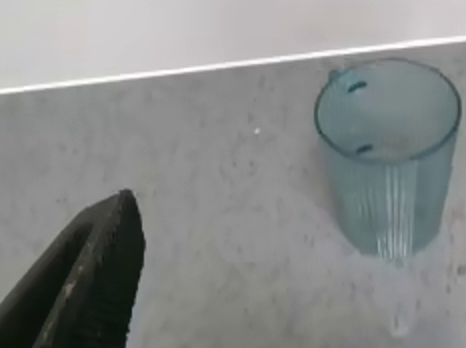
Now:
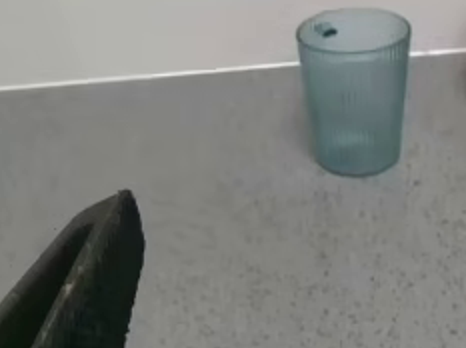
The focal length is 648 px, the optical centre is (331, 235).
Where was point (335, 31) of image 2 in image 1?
[363, 84]
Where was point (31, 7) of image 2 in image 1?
out of view
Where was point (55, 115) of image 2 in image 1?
[39, 138]
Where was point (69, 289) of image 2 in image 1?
on the gripper
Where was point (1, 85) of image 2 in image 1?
out of view
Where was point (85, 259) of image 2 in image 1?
on the gripper
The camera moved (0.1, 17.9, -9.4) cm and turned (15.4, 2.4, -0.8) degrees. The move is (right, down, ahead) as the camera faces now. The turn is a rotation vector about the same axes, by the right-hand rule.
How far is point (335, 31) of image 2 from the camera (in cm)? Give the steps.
Match in image 1: (363, 84)
Lens distortion: small
Without the rotation = (363, 84) rotated by (-15.4, -2.4, 0.8) degrees = (336, 261)
Parallax in y = 261 - 31 = 230 px
Pixels from centre = 261 - 235 = 26 px
Depth = (focal length * move down - pixels from centre * move ahead) / parallax = (648 * 17.9 - 26 * (-9.4)) / 230 = (11599.2 - (-244.4)) / 230 = 11843.6 / 230 = 51.5 cm
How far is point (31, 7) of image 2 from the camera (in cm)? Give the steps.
Match in image 1: out of view, so can't triangulate
Estimated depth ~ 63.8 cm
